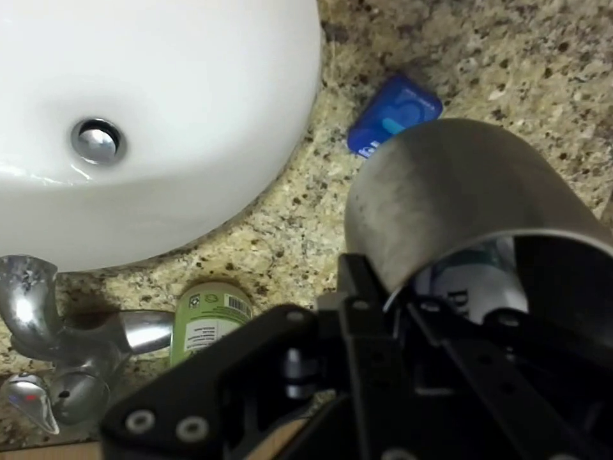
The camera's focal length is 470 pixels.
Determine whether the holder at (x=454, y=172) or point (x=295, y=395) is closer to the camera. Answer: Point (x=295, y=395), I think.
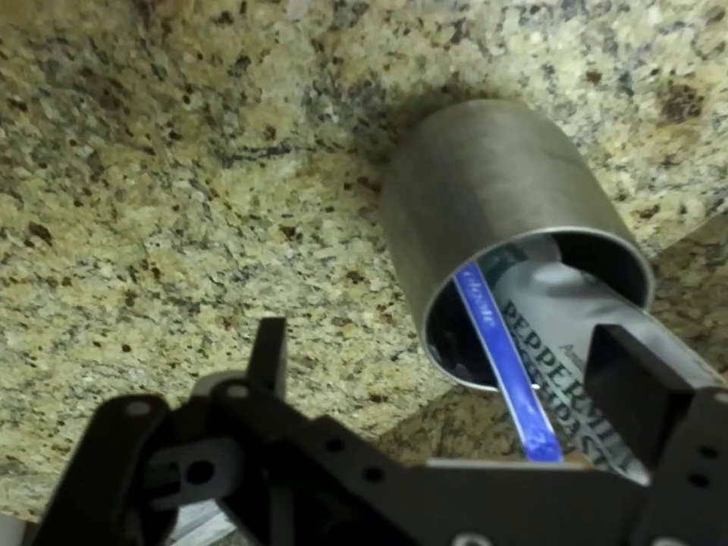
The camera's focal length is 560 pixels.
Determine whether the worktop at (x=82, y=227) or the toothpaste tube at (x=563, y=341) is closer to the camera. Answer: The toothpaste tube, I think.
